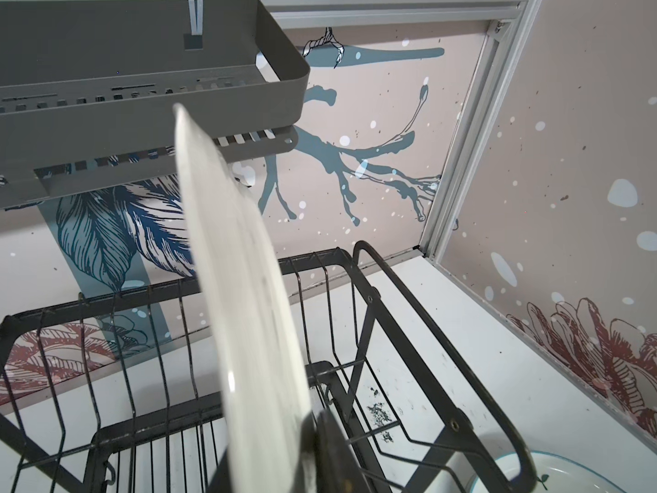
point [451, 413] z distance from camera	188 mm
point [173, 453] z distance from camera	333 mm
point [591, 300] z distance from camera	517 mm
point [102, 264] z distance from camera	373 mm
